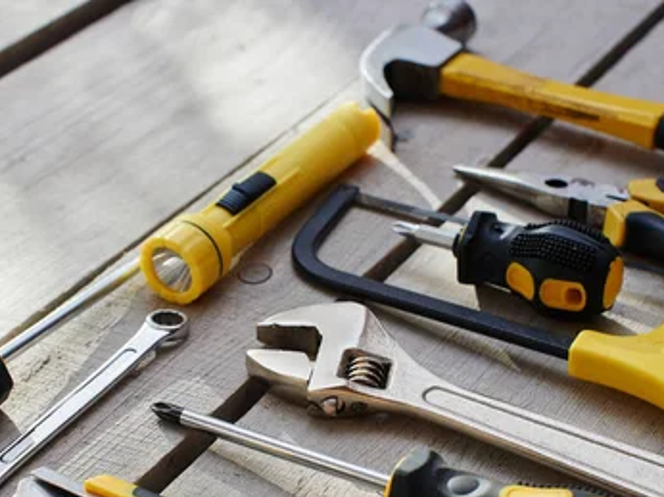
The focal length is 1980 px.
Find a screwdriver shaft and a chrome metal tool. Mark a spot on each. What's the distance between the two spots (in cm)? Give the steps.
Screwdriver shaft: at (269, 444), depth ≈ 67.5 cm
Chrome metal tool: at (407, 388), depth ≈ 68.9 cm
Gap in the image plane ≈ 5.2 cm
Depth gap = 68.9 - 67.5 = 1.4 cm
Distance = √(gap in the image plane² + depth gap²) = √(5.2² + 1.4²) = 5.4 cm
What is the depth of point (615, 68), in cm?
89.1
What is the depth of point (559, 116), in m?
0.84
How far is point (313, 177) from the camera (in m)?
0.80
